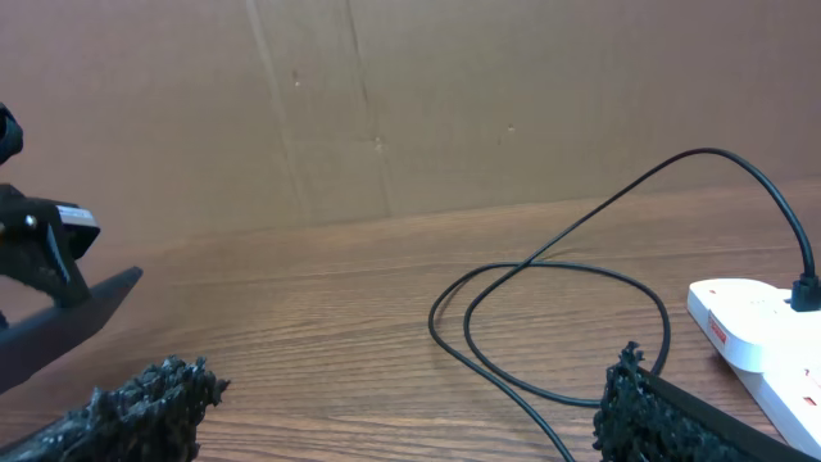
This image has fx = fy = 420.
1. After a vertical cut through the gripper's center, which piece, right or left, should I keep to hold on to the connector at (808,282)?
right
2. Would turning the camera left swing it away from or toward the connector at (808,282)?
away from
